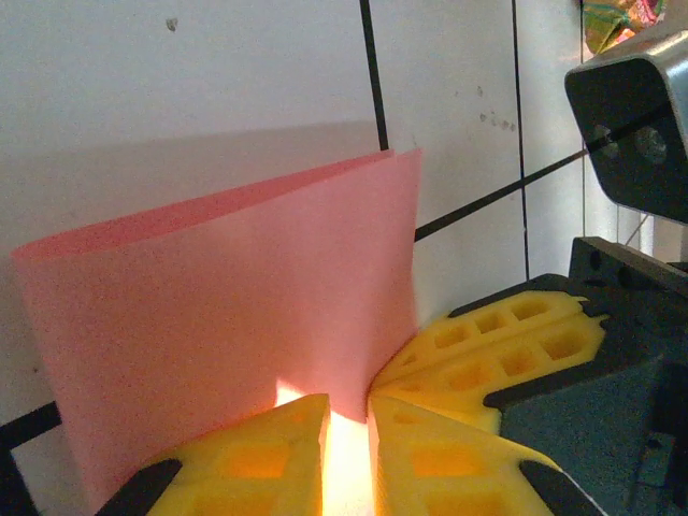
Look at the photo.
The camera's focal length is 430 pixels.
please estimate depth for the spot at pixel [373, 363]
121 millimeters

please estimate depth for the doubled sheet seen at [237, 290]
81 millimeters

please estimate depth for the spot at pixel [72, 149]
64 millimeters

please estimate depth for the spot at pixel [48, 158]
62 millimeters

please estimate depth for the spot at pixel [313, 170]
100 millimeters

